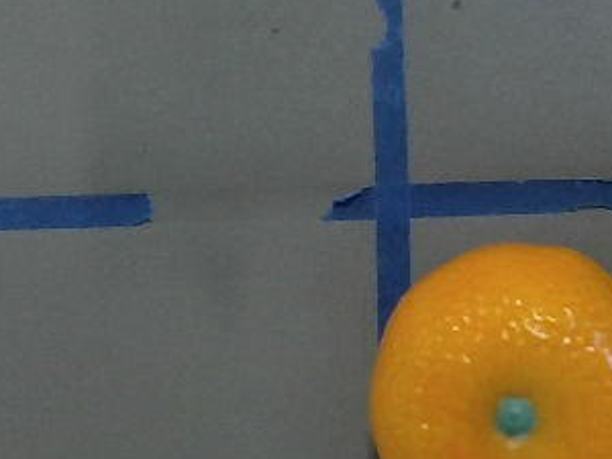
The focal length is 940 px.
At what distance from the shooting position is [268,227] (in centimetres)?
28.0

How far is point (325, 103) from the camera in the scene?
278mm

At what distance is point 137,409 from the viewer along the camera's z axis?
287mm

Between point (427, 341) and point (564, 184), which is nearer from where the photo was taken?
point (427, 341)

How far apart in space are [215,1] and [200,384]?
11.4 cm

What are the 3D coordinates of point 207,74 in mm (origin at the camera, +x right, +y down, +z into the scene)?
(-30, -47, 285)

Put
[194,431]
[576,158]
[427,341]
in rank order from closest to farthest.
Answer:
[427,341], [576,158], [194,431]

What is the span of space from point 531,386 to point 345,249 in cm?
8.1

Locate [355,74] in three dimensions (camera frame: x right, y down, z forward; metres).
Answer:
(0.015, -0.046, 0.276)

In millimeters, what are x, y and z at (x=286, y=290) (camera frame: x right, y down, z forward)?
(-5, 18, 279)

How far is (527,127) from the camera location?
265 mm

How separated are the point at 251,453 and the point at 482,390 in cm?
9.1

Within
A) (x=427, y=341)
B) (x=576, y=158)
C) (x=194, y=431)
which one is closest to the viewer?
(x=427, y=341)

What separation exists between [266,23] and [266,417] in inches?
4.55

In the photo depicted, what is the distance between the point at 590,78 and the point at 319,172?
8.3 centimetres

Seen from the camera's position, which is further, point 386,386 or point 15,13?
point 15,13

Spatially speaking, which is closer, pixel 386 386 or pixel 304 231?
pixel 386 386

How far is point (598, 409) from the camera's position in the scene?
209mm

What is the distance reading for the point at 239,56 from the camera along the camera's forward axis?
28.3 cm

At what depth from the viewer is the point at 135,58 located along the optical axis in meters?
0.29

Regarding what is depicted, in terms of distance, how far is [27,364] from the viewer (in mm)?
295

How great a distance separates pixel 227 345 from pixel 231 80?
0.257ft

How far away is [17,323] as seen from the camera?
11.63 inches
